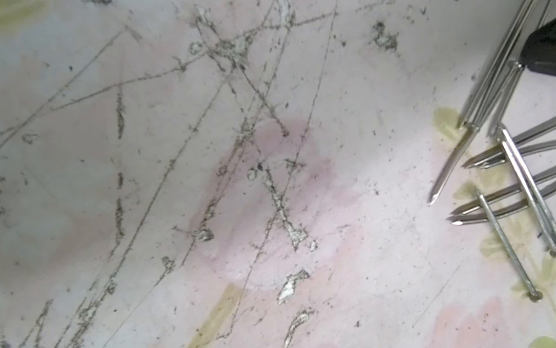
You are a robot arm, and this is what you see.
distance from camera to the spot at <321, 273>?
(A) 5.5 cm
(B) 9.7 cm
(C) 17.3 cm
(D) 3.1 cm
C
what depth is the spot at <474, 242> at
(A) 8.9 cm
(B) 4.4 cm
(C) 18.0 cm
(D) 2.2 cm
C
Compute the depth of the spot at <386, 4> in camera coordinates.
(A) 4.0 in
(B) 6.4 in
B
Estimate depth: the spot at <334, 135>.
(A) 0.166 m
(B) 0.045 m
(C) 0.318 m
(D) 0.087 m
A
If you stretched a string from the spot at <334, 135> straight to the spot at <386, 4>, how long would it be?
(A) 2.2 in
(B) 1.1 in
A
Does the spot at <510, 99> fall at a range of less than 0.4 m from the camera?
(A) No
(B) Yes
B
